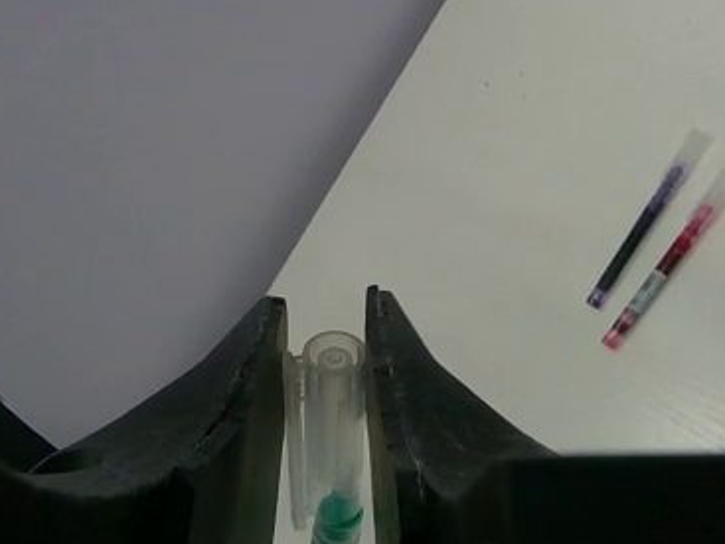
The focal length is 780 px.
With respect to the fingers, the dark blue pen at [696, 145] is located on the right.
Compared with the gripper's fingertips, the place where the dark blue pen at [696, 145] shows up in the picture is higher.
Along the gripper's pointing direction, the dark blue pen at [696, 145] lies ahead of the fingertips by 289 mm.
